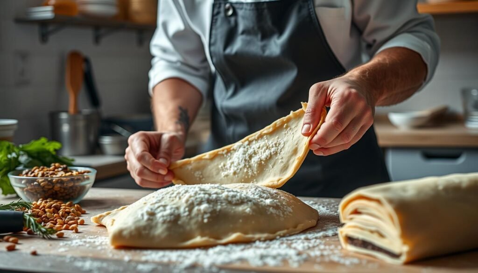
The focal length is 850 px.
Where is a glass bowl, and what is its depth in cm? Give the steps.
Position in the image: (53, 186)
Edge pixels: (12, 186), (92, 184)
Size in pixels = sqrt((92 - 12)^2 + (186 - 184)^2) = 80 px
Physical size ≈ 13.6 cm
Depth = focal length * physical size / size in pixels = 850 * 13.6 / 80 = 144.5 cm
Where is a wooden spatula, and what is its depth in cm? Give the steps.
Position in the image: (74, 79)
Edge pixels: (73, 114), (75, 51)
Size in pixels = sqrt((75 - 73)^2 + (114 - 51)^2) = 63 px
Physical size ≈ 16.9 cm
Depth = focal length * physical size / size in pixels = 850 * 16.9 / 63 = 228.0 cm
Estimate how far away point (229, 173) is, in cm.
143.5
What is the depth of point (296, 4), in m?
1.595
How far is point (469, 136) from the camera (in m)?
2.179
